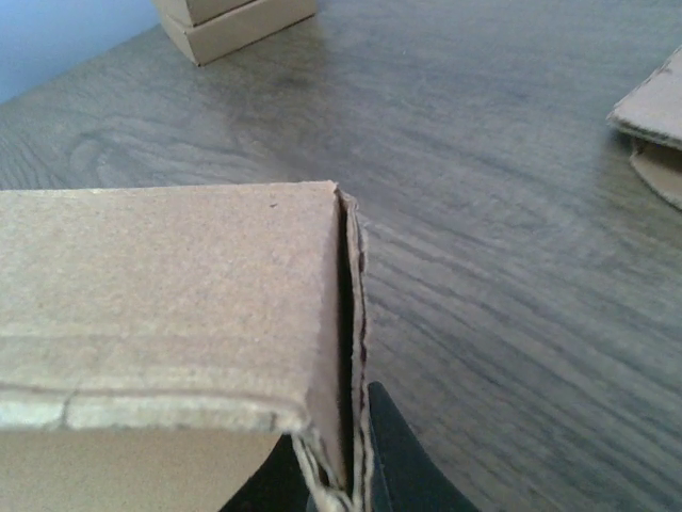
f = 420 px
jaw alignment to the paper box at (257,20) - 9 cm to the left / 11 cm up
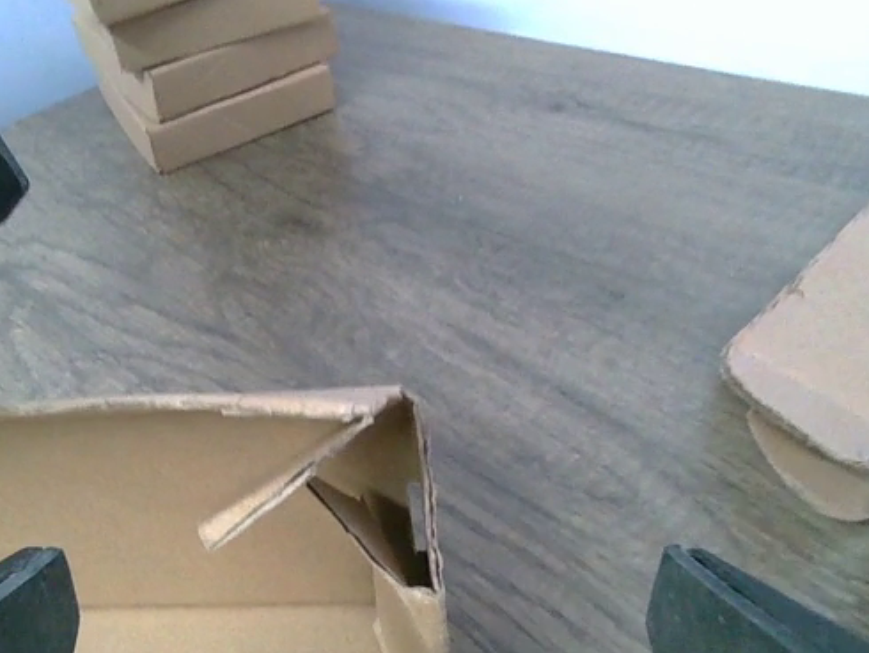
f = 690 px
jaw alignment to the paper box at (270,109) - 6 cm to the left / 2 cm up
